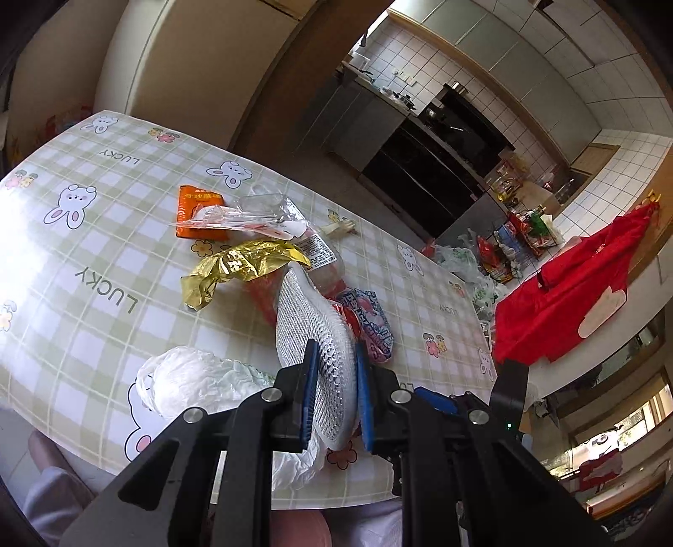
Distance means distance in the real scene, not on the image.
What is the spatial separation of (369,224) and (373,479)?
0.555 m

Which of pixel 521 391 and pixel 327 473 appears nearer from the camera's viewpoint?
pixel 521 391

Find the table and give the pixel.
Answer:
(105,236)

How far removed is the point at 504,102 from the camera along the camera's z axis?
5.509 feet

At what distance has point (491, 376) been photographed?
57.1 cm

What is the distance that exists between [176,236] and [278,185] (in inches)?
10.87

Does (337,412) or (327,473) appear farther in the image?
(327,473)

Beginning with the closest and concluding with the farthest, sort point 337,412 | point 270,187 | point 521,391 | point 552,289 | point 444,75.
point 337,412 < point 521,391 < point 270,187 < point 552,289 < point 444,75

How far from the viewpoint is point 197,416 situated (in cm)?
6.5

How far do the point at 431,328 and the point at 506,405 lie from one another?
1.320 ft

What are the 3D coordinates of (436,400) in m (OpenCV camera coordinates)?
(0.111, 0.132, 0.245)

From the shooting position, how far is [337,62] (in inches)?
33.05

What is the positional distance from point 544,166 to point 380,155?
1817 mm

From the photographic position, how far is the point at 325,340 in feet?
0.392

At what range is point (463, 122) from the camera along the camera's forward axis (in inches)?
75.54

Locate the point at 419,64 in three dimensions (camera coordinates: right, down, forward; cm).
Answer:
(86.5, -218.6, 184.0)

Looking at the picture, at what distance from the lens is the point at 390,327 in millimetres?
447

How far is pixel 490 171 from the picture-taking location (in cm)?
206.7
